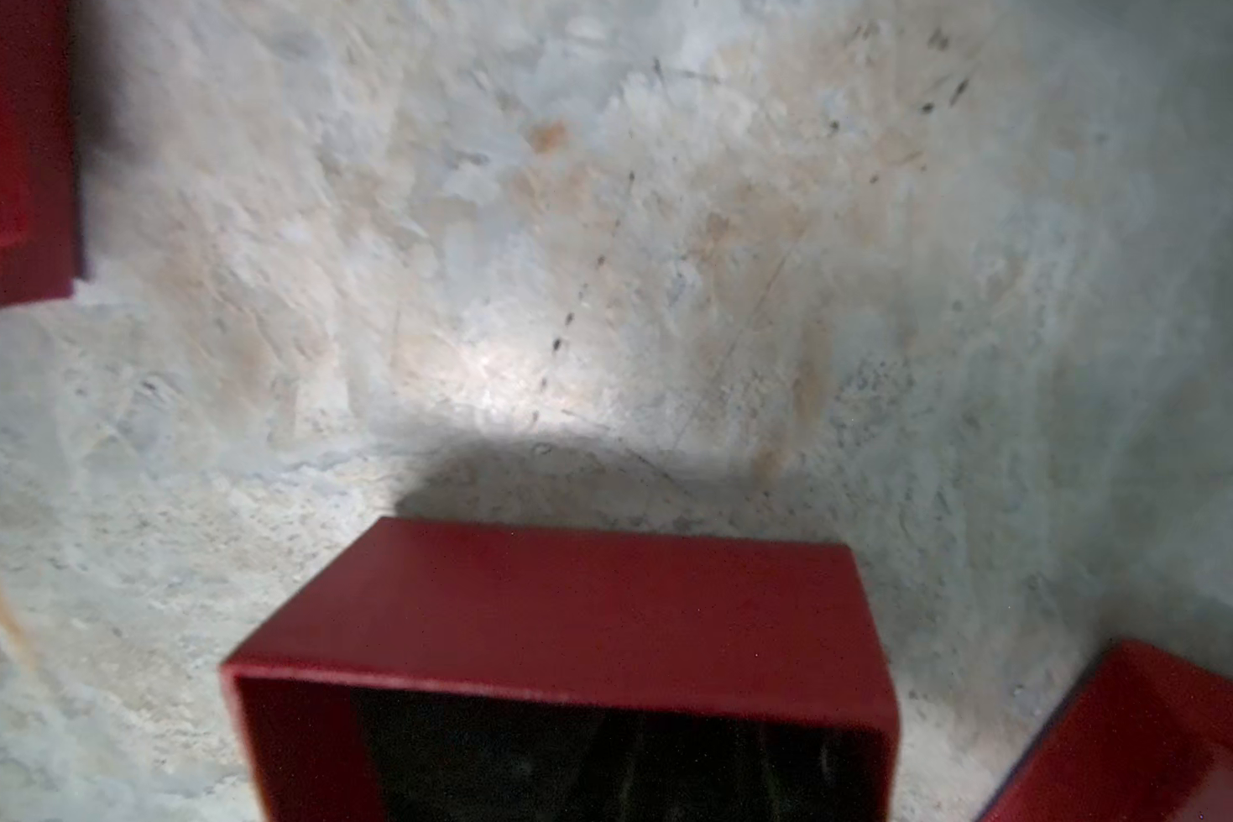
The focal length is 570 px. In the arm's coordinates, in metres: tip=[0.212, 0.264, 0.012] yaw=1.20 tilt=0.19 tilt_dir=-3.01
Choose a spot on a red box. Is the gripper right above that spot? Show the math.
Red box: at (725, 629)
Going straight down, the gripper lands at: (694, 658)
Offset right in the picture ≈ 0.005 m
Offset up in the picture ≈ 0.025 m
Picture right, in the arm's axes = (cos(yaw), sin(yaw)) = (cos(1.20), sin(1.20)) = (0.362, 0.932)
Picture up, in the arm's axes = (-sin(yaw), cos(yaw)) = (-0.932, 0.362)
Move = offset right * picture right + offset up * picture up = 0.005 * (0.362, 0.932) + 0.025 * (-0.932, 0.362) = (-0.021, 0.014) m
Goal = tip + move = (0.212, 0.264) + (-0.021, 0.014) = (0.191, 0.278) m
Distance to move = sqrt((-0.021)^2 + 0.014^2) = 0.025 m
Lined up (within 0.02 m)? 0.025 >= 0.02, so no
